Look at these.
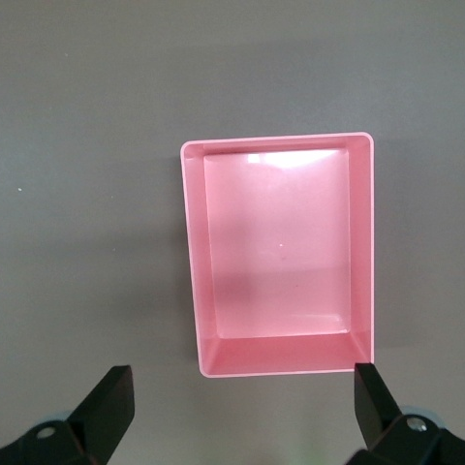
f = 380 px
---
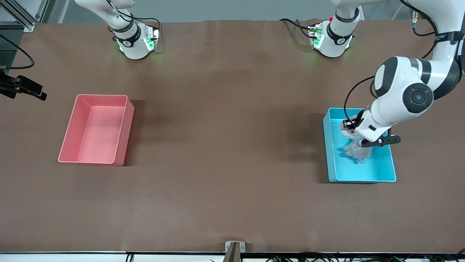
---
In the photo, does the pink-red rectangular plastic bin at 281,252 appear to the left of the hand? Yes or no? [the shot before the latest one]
no

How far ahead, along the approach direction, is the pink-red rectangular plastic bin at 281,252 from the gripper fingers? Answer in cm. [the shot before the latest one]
42.4cm

